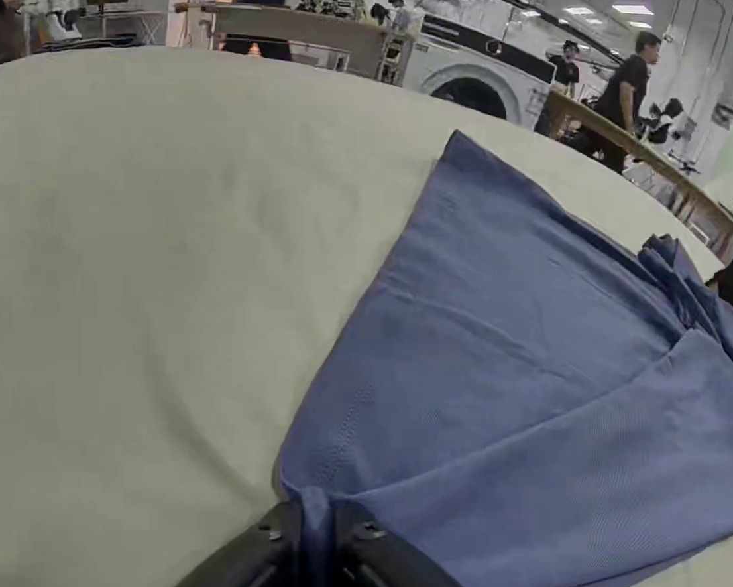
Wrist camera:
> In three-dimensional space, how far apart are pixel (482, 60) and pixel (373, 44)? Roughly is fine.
0.5 m.
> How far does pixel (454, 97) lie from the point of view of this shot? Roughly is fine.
1.5 m.
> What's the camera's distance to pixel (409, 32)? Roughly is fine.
1.3 m.
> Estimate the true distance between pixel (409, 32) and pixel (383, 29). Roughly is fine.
0.1 m.
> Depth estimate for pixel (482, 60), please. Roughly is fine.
1.3 m.
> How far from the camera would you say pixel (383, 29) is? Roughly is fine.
1.3 m.
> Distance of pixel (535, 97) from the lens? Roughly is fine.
1.4 m.
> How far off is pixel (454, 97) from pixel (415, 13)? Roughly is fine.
0.4 m.
